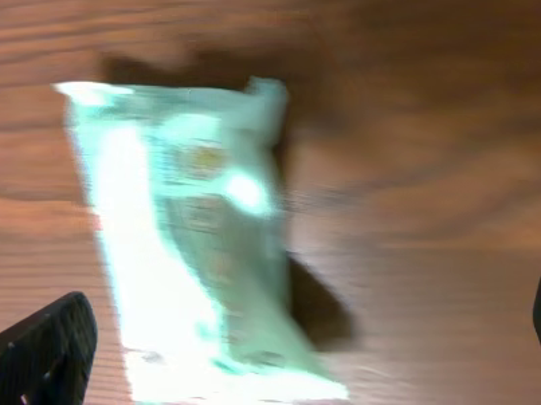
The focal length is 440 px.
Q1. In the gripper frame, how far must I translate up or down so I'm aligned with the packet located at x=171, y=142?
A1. up: 0.014 meters

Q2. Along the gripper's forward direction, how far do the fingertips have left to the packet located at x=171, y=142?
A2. around 0.068 meters

